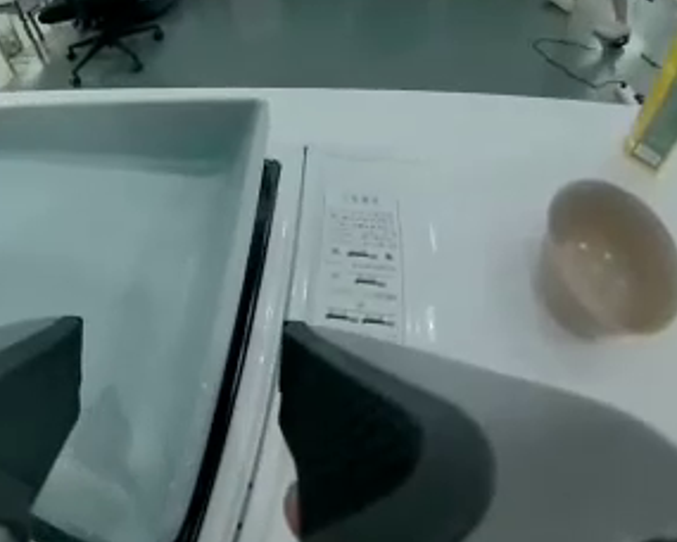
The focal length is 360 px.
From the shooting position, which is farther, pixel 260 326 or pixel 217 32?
pixel 217 32

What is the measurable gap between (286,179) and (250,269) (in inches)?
2.49

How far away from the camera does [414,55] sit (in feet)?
5.867

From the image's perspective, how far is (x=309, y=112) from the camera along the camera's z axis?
1.225 ft

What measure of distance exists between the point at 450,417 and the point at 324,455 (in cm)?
3.6

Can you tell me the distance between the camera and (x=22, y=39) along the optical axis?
1701 mm

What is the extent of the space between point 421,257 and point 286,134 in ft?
0.730

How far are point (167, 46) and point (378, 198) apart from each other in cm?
222.3

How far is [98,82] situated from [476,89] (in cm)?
205.9

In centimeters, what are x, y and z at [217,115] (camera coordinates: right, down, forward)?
(-4.6, -6.1, 12.8)

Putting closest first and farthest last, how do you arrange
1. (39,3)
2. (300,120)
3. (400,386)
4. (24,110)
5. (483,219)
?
(400,386), (24,110), (483,219), (300,120), (39,3)

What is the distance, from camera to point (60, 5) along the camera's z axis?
1.145 metres

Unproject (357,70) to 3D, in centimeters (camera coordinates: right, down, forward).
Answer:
(15.3, -98.3, 169.1)

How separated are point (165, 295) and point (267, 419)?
0.067m

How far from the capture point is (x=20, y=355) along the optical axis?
53mm

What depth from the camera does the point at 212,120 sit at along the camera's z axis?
129 mm

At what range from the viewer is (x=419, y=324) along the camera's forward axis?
0.601 feet

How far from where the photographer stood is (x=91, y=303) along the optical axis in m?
0.116

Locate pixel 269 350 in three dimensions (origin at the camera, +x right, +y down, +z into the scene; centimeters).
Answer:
(-2.8, 3.5, 16.4)

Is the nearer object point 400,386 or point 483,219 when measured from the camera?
point 400,386

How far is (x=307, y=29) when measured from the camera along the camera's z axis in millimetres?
1866

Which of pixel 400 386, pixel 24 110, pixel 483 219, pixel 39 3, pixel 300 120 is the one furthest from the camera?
pixel 39 3

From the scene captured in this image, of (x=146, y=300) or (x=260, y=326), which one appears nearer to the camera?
(x=146, y=300)
